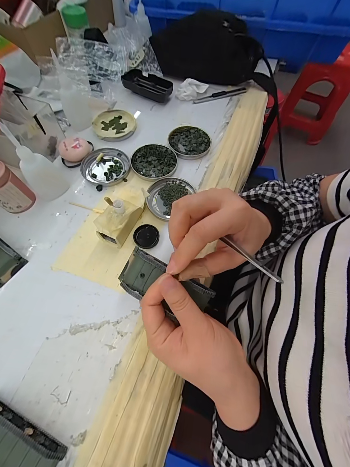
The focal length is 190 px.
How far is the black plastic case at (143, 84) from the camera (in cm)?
41.4
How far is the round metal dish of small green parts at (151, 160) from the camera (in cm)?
33.2
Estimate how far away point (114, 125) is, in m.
0.364
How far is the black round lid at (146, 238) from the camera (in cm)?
27.5
